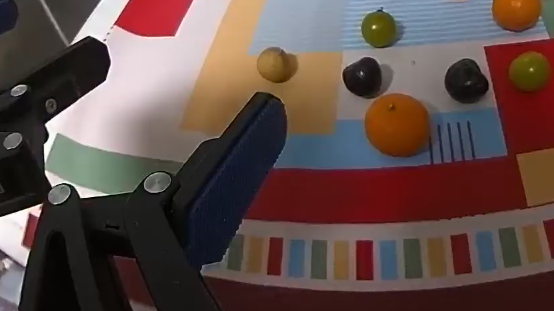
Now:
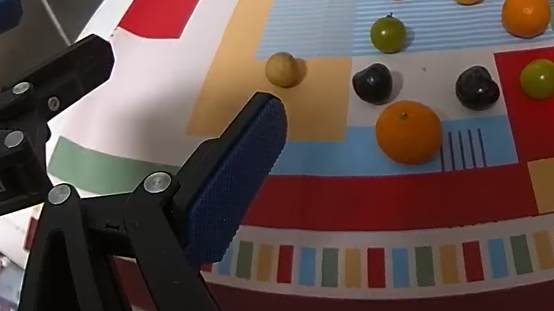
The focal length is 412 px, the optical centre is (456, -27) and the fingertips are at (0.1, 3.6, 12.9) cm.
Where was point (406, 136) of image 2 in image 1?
[394, 128]
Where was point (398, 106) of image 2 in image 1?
[386, 98]
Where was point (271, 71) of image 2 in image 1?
[263, 66]
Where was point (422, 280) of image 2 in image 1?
[410, 272]
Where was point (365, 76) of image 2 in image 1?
[354, 70]
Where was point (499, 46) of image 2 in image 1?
[489, 39]
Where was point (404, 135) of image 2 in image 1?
[392, 127]
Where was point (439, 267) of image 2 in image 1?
[427, 259]
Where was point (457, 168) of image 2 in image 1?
[446, 160]
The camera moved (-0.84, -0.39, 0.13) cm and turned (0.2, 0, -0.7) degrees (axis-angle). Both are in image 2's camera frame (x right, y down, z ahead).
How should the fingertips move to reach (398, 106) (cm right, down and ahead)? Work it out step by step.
In image 1: (386, 98)
Lens distortion: small
Without the rotation = (386, 98) rotated by (-0.2, 0, 0.7) degrees = (384, 99)
Disparity in x = 384 − 398 = -14 px
Pixels from centre = 384 − 456 = -72 px
Depth = (focal length × move right − pixels from centre × move ahead) ÷ disparity = (412 × (-0.84) − (-72) × 0.13) ÷ (-14) = (-346.08 − (-9.36)) ÷ (-14) = -336.72 ÷ (-14) = 24.1 cm
Right of the camera ≈ -3.5 cm
Down from the camera ≈ 8.2 cm
From the fingertips = (right, down, depth) − fingertips = (-3.5, 8.2, 24.1) − (0.1, 3.6, 12.9) = (-3.6, 4.6, 11.2) cm
Is that point where the fingertips would close? no
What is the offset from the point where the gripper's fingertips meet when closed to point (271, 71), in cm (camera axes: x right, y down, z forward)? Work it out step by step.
In image 1: (263, 66)
Lens distortion: too large to triangulate
Estimated depth ≈ 28.0 cm
Right of the camera ≈ -13.8 cm
Down from the camera ≈ 7.4 cm
From the fingertips = (right, down, depth) − fingertips = (-13.8, 7.4, 28.0) − (0.1, 3.6, 12.9) = (-13.9, 3.8, 15.1) cm
Is that point where the fingertips would close? no
